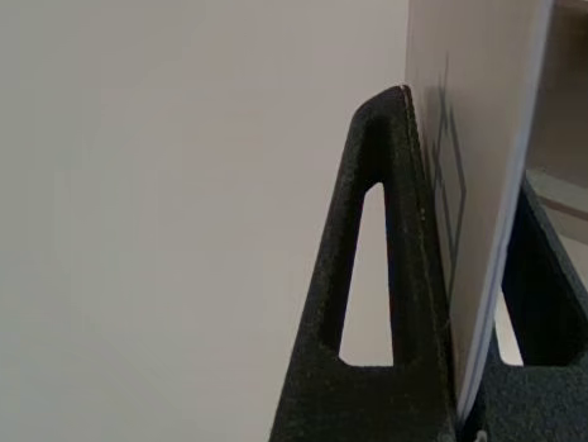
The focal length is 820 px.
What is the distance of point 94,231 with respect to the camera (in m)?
0.396

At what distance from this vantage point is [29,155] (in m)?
0.341

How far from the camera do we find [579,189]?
1150 millimetres

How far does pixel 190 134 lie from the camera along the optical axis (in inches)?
17.40

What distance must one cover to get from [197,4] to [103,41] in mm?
71

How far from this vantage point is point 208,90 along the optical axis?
1.454 feet

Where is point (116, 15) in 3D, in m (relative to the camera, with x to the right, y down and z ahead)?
(-0.077, -0.090, 0.359)

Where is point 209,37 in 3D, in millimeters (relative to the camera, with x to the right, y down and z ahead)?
(-44, -96, 427)

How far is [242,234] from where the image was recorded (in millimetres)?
536

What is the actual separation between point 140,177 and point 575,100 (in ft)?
3.324

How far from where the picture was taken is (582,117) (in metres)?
1.243

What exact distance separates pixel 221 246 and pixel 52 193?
0.552ft

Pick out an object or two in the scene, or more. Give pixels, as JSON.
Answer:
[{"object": "sign", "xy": [490, 1]}]

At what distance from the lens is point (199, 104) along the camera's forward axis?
44.0 centimetres
